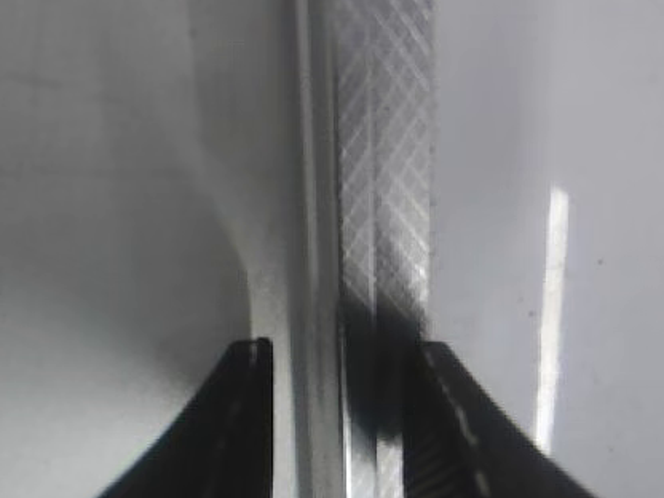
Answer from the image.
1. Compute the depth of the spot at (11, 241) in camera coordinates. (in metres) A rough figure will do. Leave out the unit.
0.11
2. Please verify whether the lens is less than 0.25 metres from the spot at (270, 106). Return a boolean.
true
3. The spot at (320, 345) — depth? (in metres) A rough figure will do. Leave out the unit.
0.13
